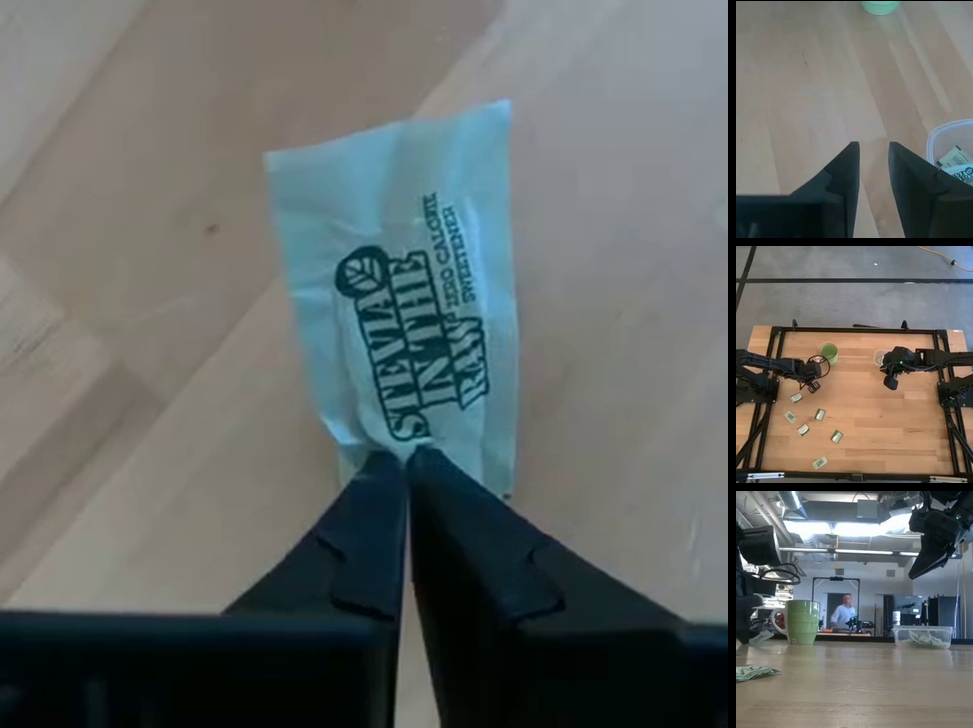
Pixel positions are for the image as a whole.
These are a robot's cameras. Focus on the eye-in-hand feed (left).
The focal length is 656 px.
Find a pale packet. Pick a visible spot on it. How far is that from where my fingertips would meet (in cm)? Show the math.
Where the fingertips would meet: pixel (383, 485), depth ≈ 11.0 cm
Pale packet: pixel (403, 283), depth ≈ 10.2 cm
Forward = object depth - fingertip depth = 10.2 - 11.0 = -0.8 cm
Right of the fingertips ≈ 0.2 cm
Down from the fingertips ≈ -3.3 cm
Distance = sqrt(forward^2 + right^2 + down^2) = sqrt((-0.8)^2 + 0.2^2 + (-3.3)^2) = 3.4 cm
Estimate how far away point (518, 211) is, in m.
0.102
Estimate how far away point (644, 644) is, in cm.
3.5
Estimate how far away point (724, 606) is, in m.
0.103
